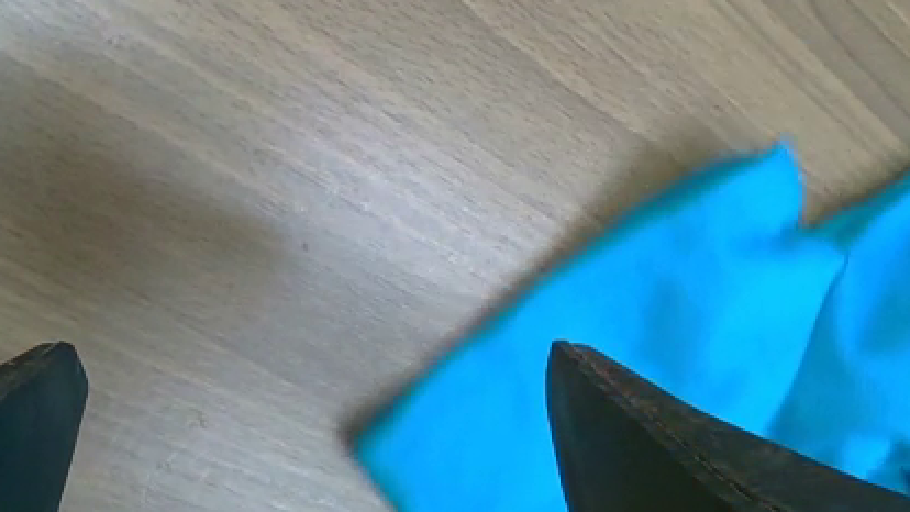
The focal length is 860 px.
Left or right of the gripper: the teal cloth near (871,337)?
right
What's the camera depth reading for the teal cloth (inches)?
11.1
